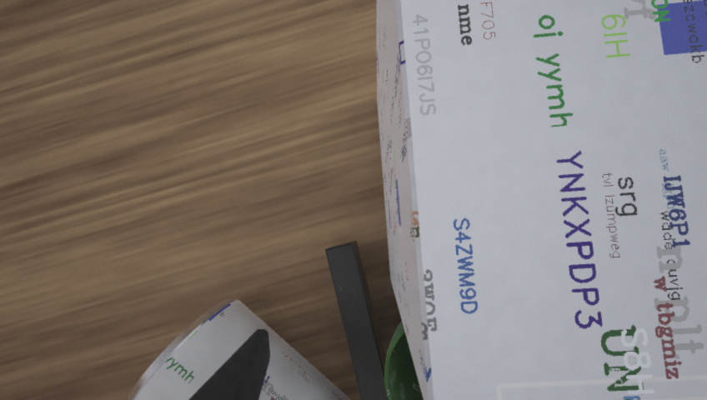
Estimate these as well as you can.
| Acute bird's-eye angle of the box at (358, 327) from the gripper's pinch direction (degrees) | 76° |
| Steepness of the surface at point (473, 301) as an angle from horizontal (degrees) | 0° |
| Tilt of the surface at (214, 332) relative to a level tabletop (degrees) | 51° |
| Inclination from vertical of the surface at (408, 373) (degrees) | 11° |
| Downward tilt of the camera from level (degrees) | 84° |
